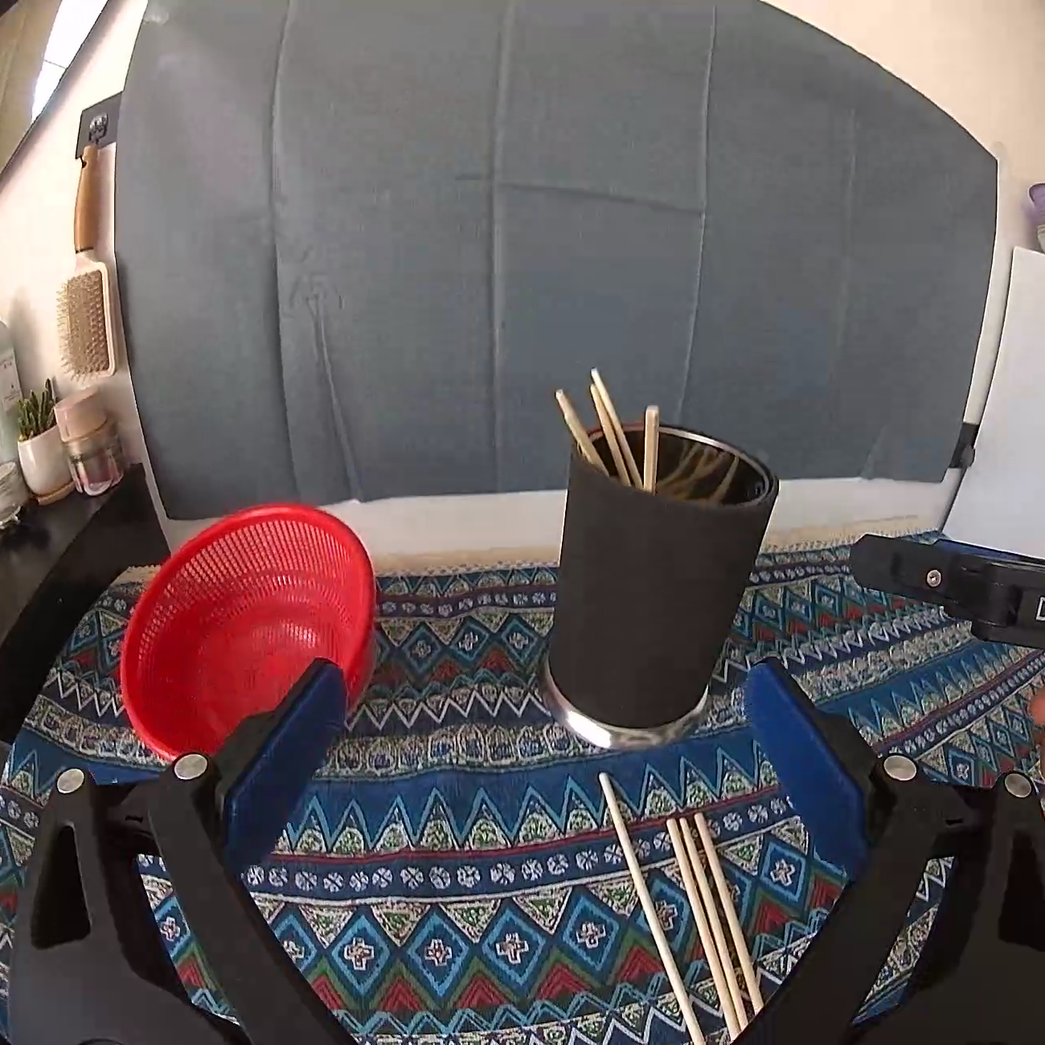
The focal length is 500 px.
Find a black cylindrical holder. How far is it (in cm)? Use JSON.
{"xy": [654, 571], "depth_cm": 21.7}
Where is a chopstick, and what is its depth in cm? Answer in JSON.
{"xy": [605, 781], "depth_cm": 25.1}
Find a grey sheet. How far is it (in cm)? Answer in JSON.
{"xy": [391, 223], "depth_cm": 35.6}
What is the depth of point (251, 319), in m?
0.370
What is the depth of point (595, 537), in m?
0.228
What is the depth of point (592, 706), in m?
0.276
